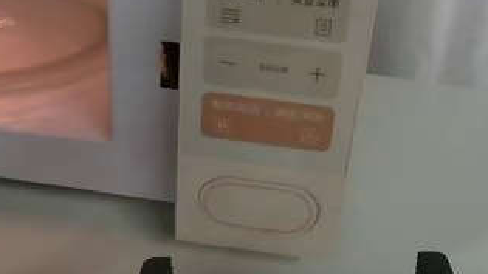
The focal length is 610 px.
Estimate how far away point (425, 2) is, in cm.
59.9
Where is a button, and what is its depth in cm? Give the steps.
Pixel: (256, 205)
Edge pixels: (198, 198), (318, 213)
Size in pixels = sqrt((318 - 198)**2 + (213 - 198)**2) = 121 px
True size ~ 5.8 cm
Depth = focal length * true size / size in pixels = 610 * 5.8 / 121 = 29.2 cm
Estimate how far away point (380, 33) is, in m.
0.618
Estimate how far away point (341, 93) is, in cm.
26.3
